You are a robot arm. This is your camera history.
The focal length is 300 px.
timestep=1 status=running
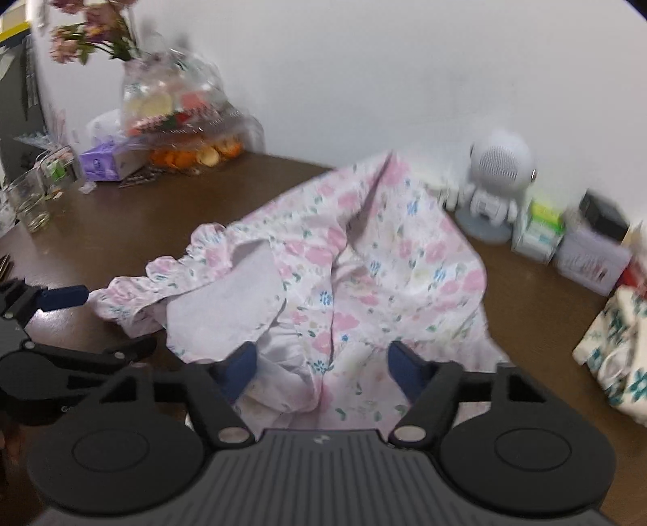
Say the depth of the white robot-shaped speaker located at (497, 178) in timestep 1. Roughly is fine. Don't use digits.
Thirty centimetres

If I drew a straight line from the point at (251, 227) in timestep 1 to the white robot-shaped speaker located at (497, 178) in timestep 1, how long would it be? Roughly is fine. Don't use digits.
Twenty-eight centimetres

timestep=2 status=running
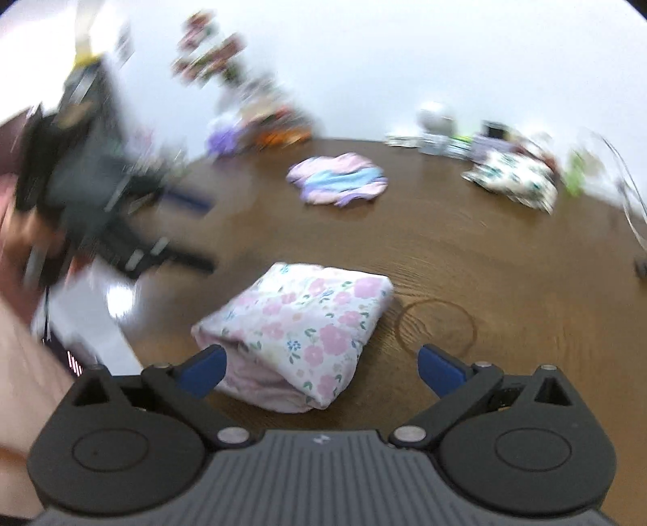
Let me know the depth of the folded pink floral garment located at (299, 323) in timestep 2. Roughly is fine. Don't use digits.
Twenty-three centimetres

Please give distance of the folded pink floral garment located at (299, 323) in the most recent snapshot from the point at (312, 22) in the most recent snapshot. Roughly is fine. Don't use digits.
Ninety-nine centimetres

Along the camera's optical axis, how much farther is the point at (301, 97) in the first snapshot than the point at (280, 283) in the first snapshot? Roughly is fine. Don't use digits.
Twenty-two centimetres

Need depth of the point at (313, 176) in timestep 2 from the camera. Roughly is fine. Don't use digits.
Fifty-five centimetres

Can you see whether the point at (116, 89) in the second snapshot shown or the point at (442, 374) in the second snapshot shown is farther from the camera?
The point at (116, 89) in the second snapshot shown

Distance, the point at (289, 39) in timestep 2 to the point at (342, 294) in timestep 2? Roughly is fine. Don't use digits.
One hundred one centimetres

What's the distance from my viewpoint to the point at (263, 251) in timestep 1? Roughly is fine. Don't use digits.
Twenty-three centimetres

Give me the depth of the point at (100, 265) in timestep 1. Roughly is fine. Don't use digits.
Twenty-nine centimetres

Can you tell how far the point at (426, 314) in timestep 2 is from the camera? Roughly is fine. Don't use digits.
Twenty-nine centimetres

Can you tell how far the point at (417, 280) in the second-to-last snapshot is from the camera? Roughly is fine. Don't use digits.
Twenty-three centimetres

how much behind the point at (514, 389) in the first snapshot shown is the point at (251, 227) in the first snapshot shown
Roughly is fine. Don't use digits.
Eighteen centimetres

